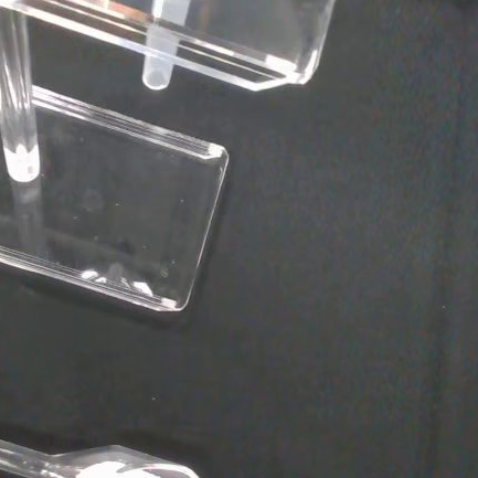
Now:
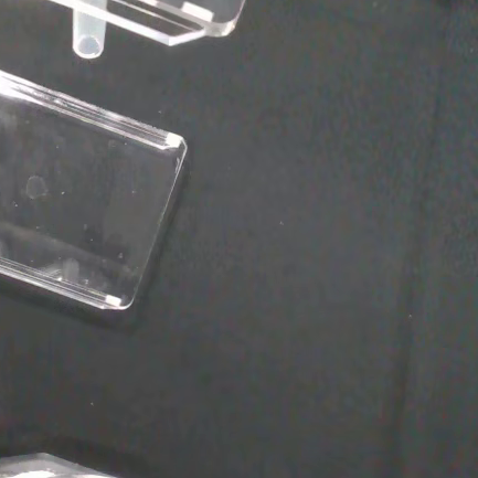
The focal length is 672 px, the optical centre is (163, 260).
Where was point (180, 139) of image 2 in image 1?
[222, 149]
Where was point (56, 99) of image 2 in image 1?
[106, 117]
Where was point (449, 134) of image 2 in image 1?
[473, 133]
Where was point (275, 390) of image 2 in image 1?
[321, 380]
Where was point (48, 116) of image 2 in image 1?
[99, 133]
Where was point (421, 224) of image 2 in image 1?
[450, 220]
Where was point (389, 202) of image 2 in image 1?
[419, 201]
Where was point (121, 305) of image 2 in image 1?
[177, 307]
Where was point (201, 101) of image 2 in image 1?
[238, 111]
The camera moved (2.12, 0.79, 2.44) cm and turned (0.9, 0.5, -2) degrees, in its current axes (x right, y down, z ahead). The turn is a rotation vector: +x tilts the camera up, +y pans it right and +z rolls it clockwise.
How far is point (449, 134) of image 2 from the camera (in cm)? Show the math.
In image 1: (473, 133)
Lens distortion: small
Corrected for the turn = (473, 133) rotated by (-0.9, -0.5, 2) degrees = (469, 155)
Disparity in y = 155 − 134 = 21 px
Pixels from centre = 155 − 260 = -105 px
Depth = (focal length × move down − pixels from centre × move ahead) ÷ disparity = (672 × 0.79 − (-105) × 2.44) ÷ 21 = (530.88 − (-256.2)) ÷ 21 = 787.08 ÷ 21 = 37.5 cm
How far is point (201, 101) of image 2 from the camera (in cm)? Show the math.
In image 1: (238, 111)
Lens distortion: small
Corrected for the turn = (238, 111) rotated by (-0.9, -0.5, 2) degrees = (237, 125)
Disparity in x = 237 − 201 = 36 px
Pixels from centre = 237 − 163 = 74 px
Depth = (focal length × move right − pixels from centre × move ahead) ÷ disparity = (672 × 2.12 − 74 × 2.44) ÷ 36 = (1424.64 − 180.56) ÷ 36 = 1244.08 ÷ 36 = 34.6 cm
